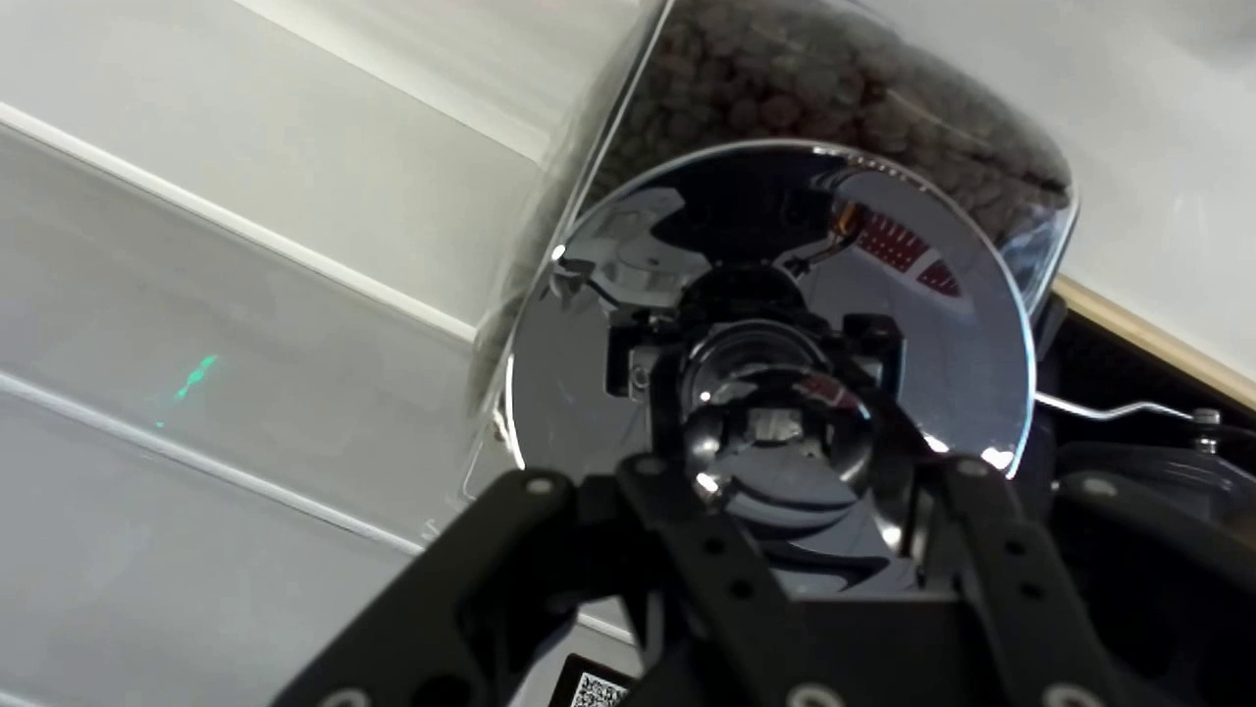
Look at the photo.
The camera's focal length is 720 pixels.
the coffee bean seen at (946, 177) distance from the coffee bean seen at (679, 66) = 8 cm
